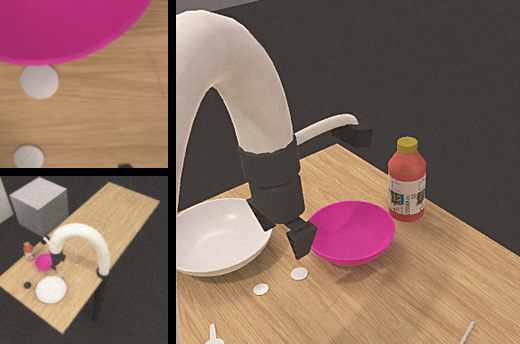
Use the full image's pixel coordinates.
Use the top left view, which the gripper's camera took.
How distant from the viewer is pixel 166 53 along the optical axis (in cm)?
20.8

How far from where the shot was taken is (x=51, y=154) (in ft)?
0.782

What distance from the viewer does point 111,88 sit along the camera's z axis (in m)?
0.218

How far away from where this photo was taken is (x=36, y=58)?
0.172 metres

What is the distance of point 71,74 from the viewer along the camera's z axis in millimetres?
216

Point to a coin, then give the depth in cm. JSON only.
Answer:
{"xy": [39, 81], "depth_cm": 21.6}
